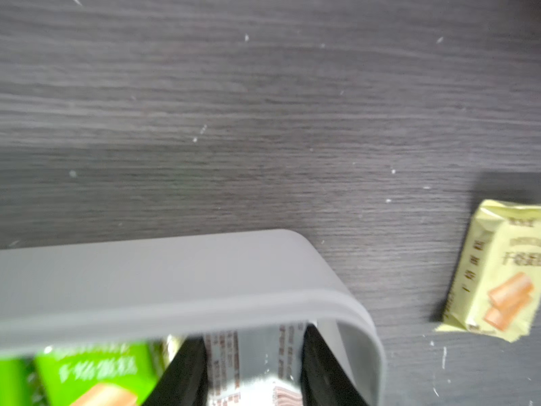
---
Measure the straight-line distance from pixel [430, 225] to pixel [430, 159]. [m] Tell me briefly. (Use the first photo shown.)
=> Estimated: 0.033 m.
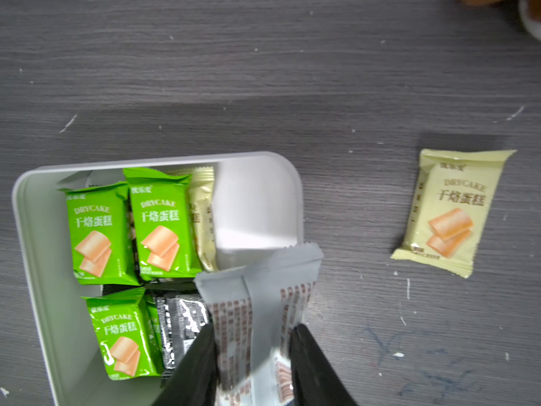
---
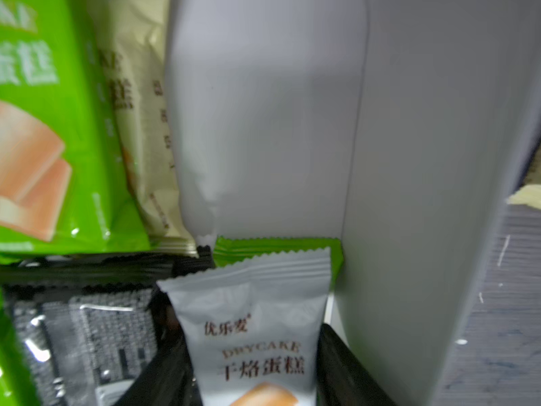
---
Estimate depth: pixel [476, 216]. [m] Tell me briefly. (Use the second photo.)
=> 0.160 m from the camera.
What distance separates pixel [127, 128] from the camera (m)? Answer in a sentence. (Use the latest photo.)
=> I'd say 0.070 m.
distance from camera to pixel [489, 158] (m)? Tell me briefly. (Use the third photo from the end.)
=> Somewhere near 0.122 m.
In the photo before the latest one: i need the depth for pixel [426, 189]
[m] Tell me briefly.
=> 0.160 m.
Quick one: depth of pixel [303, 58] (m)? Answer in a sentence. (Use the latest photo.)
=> The camera is 0.080 m from pixel [303, 58].
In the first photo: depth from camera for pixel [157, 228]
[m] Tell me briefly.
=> 0.107 m or so.
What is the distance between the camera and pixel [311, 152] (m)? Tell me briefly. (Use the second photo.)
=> Approximately 0.176 m.
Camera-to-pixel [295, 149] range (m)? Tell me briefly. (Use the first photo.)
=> About 0.107 m.
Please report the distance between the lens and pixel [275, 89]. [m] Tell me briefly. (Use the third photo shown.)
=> 0.082 m or so.
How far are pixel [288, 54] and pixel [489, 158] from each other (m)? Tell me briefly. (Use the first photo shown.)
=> About 0.114 m, straight-line.
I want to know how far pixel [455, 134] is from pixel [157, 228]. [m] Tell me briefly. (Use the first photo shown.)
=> Around 0.152 m.
